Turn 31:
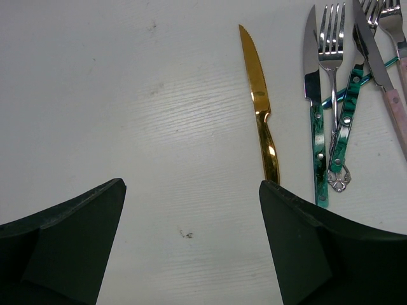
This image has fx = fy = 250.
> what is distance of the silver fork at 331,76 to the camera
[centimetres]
27.9 cm
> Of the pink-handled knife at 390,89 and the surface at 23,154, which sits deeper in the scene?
the surface at 23,154
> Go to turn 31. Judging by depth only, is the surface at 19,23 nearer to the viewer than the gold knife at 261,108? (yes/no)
no
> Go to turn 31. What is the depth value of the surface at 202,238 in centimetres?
29.8 cm
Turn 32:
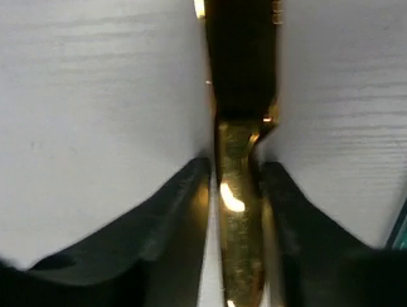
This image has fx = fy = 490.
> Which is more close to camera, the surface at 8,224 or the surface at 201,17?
the surface at 201,17
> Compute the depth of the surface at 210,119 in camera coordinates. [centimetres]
13.6 cm
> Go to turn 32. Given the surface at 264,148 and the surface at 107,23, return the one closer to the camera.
the surface at 107,23
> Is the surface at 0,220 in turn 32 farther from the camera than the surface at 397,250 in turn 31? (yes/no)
yes
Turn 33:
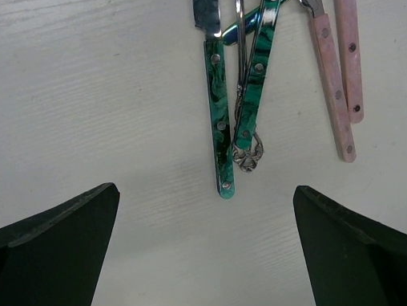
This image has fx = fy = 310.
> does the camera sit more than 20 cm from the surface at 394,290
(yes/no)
no
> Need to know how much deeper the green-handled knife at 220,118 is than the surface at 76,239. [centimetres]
11.2 cm
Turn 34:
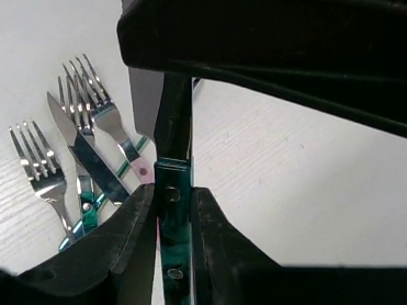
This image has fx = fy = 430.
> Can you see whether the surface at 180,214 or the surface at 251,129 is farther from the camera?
the surface at 251,129
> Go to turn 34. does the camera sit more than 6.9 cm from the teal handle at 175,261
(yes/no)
yes
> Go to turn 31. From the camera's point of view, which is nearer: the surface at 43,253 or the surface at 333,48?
the surface at 43,253
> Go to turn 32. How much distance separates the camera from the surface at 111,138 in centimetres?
14.5 cm
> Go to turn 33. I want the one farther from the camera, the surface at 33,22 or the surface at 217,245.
the surface at 217,245
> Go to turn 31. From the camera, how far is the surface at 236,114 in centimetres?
30.0 cm
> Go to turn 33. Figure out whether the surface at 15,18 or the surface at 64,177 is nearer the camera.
the surface at 15,18
